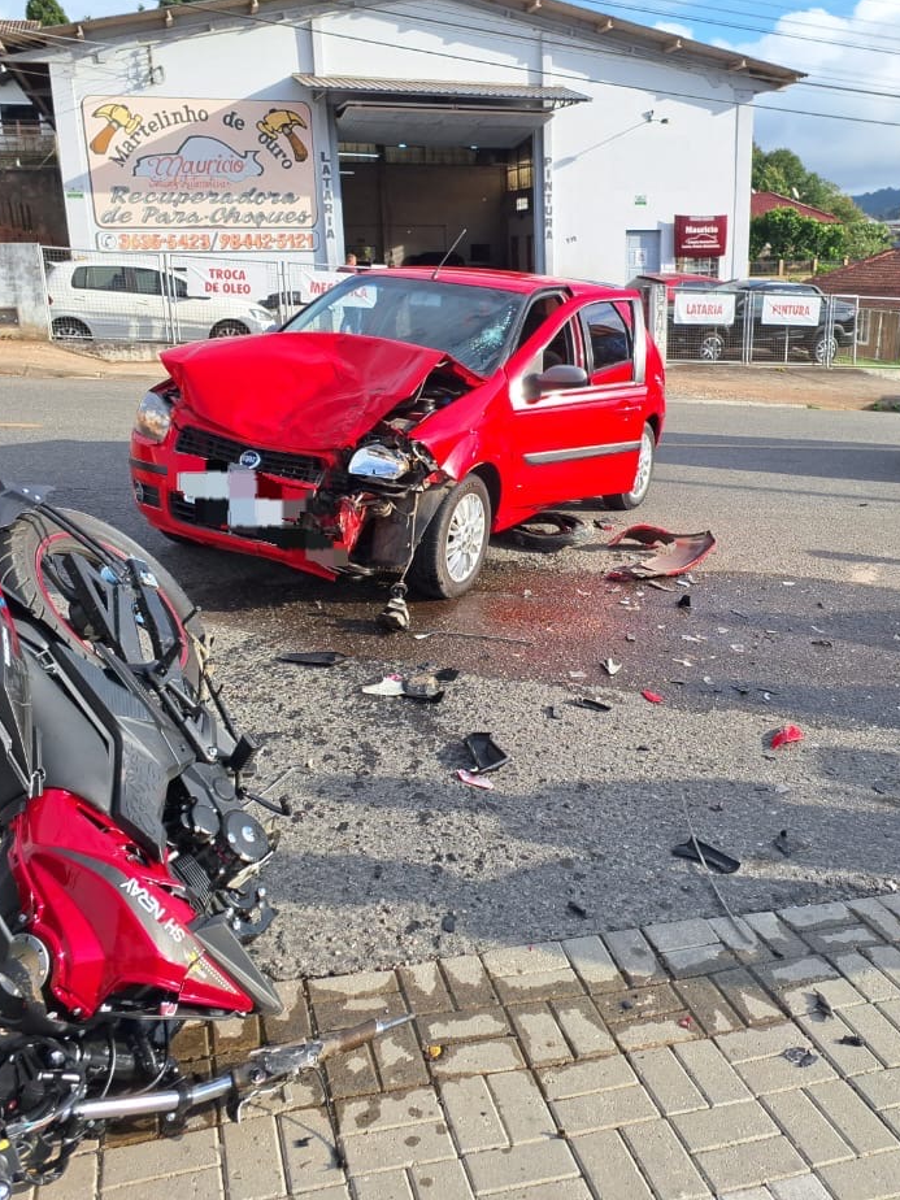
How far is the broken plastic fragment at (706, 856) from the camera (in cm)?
396.3
